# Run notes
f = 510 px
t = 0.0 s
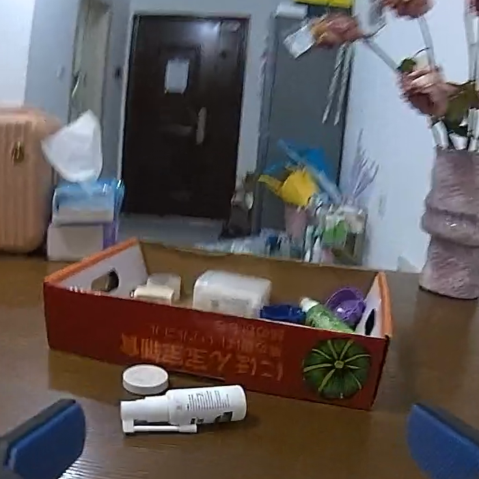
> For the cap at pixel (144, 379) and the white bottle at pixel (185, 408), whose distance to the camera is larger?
The cap.
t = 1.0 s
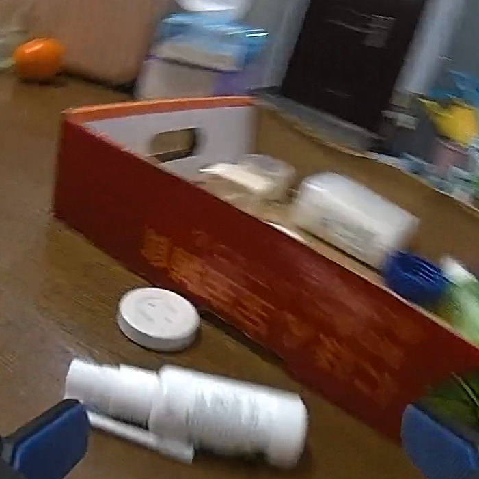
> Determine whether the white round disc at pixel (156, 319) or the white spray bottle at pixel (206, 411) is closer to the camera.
The white spray bottle.
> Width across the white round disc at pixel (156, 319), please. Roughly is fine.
0.04 m.
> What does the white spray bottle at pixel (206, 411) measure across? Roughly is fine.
0.04 m.
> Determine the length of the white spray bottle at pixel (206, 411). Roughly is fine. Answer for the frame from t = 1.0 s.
0.10 m.
